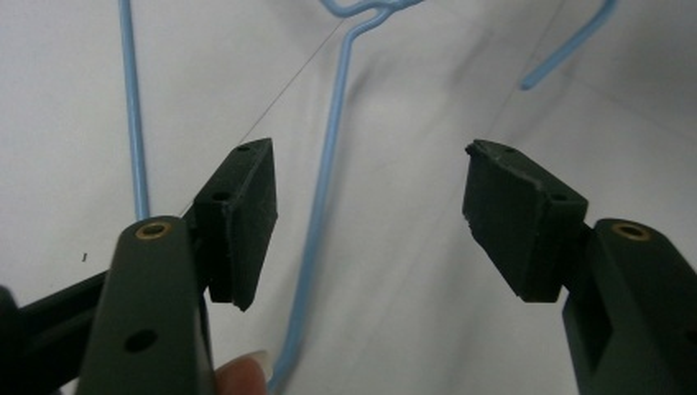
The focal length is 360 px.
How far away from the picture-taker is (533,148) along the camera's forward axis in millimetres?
168

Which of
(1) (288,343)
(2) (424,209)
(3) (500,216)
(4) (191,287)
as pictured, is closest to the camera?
(4) (191,287)

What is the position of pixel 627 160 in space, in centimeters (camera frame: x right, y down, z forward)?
(13.3, -1.8, 16.9)

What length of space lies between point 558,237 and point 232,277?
0.074 meters

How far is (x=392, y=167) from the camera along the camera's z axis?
0.161m

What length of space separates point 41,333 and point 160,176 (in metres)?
0.098

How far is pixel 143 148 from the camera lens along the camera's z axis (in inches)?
6.12

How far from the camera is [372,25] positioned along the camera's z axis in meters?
0.184

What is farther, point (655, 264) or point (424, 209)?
point (424, 209)

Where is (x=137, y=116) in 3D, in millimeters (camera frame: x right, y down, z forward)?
(-95, -37, 160)

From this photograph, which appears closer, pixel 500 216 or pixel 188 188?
pixel 500 216

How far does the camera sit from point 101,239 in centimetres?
14.2

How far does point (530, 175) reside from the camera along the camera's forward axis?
0.086 m

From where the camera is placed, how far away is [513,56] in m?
0.184

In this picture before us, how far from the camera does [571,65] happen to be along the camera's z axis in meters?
0.184

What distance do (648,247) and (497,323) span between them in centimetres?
8.5

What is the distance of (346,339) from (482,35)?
0.541ft

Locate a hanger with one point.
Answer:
(318, 239)
